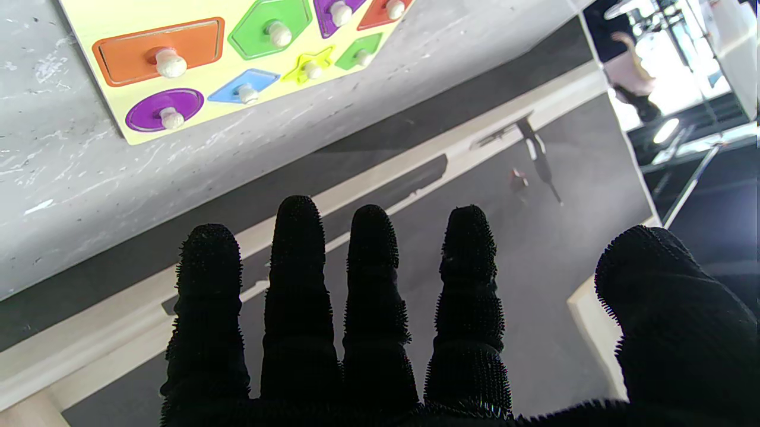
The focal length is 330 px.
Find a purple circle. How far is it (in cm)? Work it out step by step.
Position in the image: (180, 98)
Edges: (127, 124), (201, 94)
Size in pixels = √((201 - 127)² + (124 - 94)²) = 80 px
True size ≈ 4.8 cm
Distance from the camera = focal length · true size / size in pixels = 330 · 4.8 / 80 = 19.8 cm
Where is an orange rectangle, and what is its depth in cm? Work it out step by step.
Position in the image: (125, 52)
Edges: (99, 65), (223, 38)
Size in pixels = √((223 - 99)² + (65 - 38)²) = 127 px
True size ≈ 5.9 cm
Distance from the camera = focal length · true size / size in pixels = 330 · 5.9 / 127 = 15.3 cm
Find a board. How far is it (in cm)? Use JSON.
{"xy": [193, 60], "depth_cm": 17.9}
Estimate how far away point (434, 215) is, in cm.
68.6
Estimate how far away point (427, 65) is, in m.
0.467
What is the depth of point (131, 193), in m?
0.317
